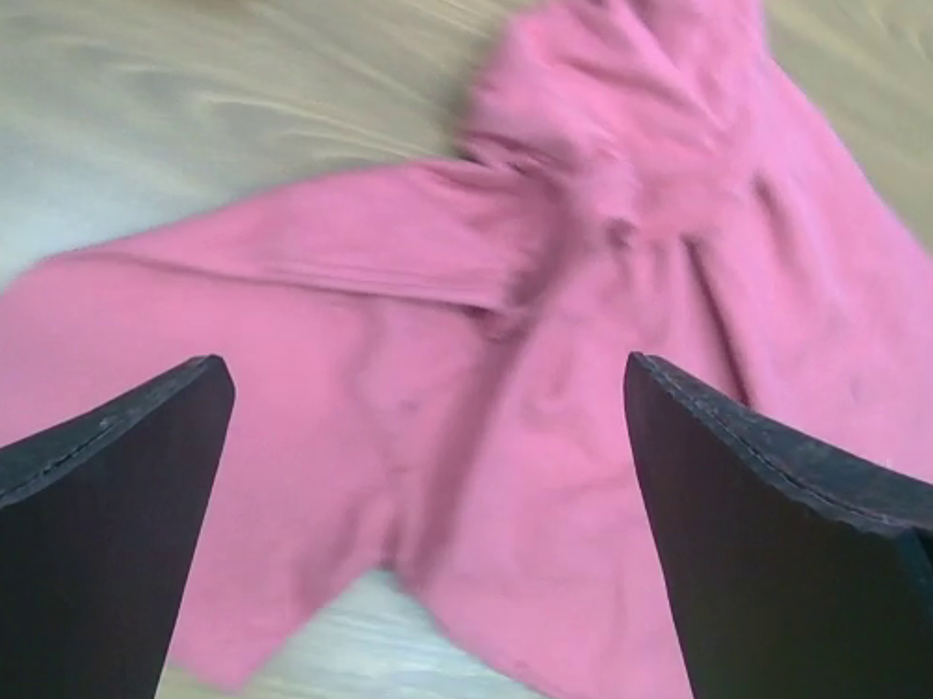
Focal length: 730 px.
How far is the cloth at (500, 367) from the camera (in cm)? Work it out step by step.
True size ≈ 44.5 cm
Edge pixels: (176, 656), (804, 98)
Size in pixels = √((804 − 176)² + (656 − 98)²) = 840 px
Depth = focal length × true size ÷ size in pixels = 730 × 44.5 ÷ 840 = 38.7 cm
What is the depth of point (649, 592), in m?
0.379
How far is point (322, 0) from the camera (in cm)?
34.0
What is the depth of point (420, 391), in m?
0.344
